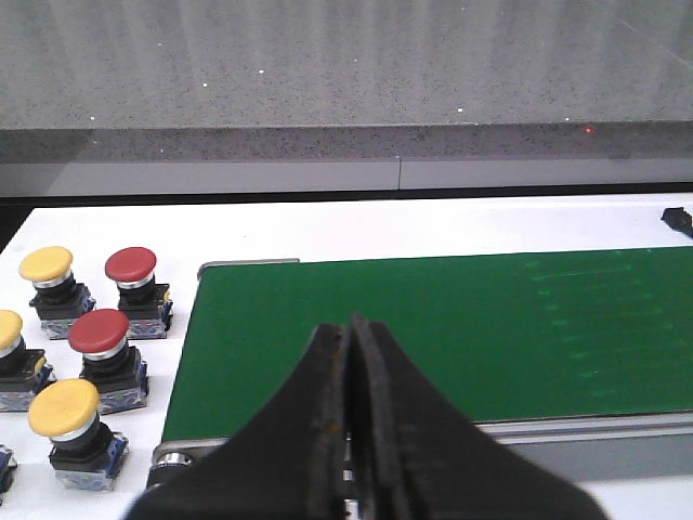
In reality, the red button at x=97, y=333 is 3.7 centimeters wide.
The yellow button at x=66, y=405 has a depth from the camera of 31.1 centimeters.
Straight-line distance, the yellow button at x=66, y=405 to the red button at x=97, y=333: 5.5 centimeters.
